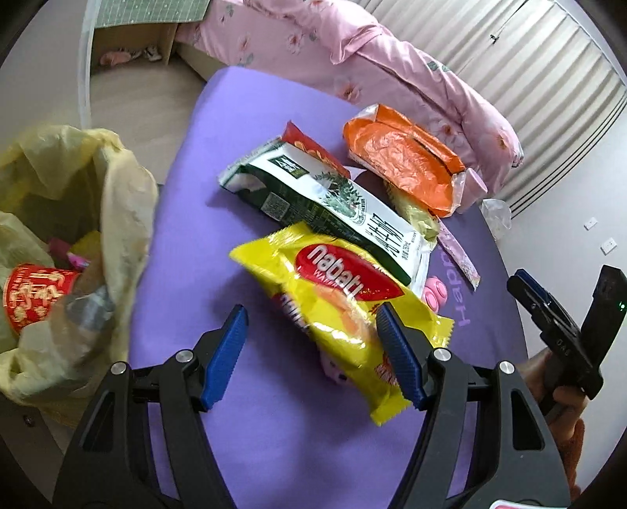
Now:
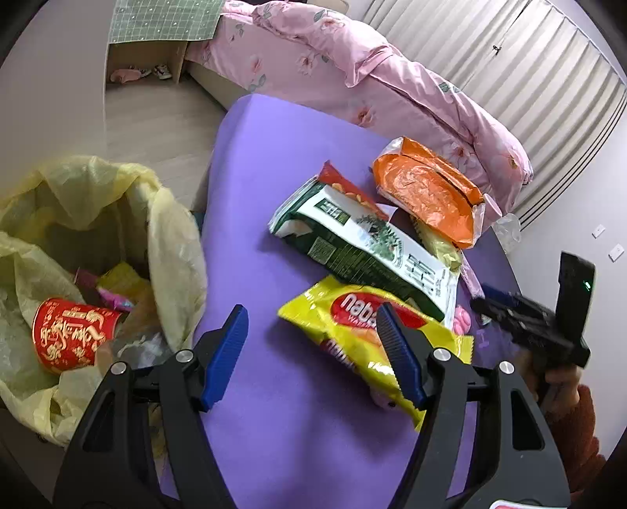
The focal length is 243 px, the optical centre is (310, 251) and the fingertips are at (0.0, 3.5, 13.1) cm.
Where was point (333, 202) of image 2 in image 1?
[292, 159]
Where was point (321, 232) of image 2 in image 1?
[274, 186]
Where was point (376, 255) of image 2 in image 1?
[331, 209]
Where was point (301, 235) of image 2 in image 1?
[254, 191]
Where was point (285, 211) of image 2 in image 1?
[238, 165]
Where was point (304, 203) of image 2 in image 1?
[258, 157]
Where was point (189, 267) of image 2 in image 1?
[135, 217]
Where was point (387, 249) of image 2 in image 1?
[348, 207]
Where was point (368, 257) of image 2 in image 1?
[322, 212]
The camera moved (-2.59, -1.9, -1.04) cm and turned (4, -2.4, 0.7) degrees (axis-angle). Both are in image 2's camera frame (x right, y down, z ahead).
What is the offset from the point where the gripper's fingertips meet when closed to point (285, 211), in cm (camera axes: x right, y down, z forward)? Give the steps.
Match in image 1: (238, 165)
Lens distortion: too large to triangulate
Estimated depth ≈ 16.8 cm
Right of the camera = (x - centre x) · depth / focal length = (285 - 310) · 16.8 / 243 = -1.7 cm
Down from the camera = (y - centre y) · depth / focal length = (211 - 251) · 16.8 / 243 = -2.8 cm
From the fingertips = (right, down, depth) - fingertips = (-1.7, -2.8, 16.8) - (0.0, 3.5, 13.1) = (-1.7, -6.3, 3.7) cm
If I closed now, would that point be between the fingertips? no
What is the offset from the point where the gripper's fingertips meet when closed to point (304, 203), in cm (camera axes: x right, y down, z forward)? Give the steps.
Match in image 1: (258, 157)
Lens distortion: too large to triangulate
Estimated depth ≈ 17.2 cm
Right of the camera = (x - centre x) · depth / focal length = (304 - 310) · 17.2 / 243 = -0.4 cm
Down from the camera = (y - centre y) · depth / focal length = (203 - 251) · 17.2 / 243 = -3.4 cm
From the fingertips = (right, down, depth) - fingertips = (-0.4, -3.4, 17.2) - (0.0, 3.5, 13.1) = (-0.4, -6.9, 4.1) cm
If I closed now, would that point be between the fingertips? no
